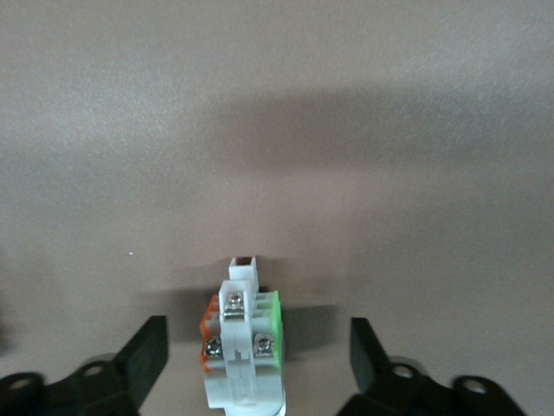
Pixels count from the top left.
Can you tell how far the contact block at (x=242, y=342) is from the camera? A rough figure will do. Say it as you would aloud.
Twelve centimetres
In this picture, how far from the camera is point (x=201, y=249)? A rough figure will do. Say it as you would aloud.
Fifteen centimetres
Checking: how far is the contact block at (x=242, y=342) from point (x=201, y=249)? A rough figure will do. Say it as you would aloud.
Five centimetres
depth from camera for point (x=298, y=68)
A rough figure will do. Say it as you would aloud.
Thirteen centimetres
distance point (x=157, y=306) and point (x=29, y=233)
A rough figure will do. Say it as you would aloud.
Six centimetres
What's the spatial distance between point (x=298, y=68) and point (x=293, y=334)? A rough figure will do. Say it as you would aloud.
Twelve centimetres
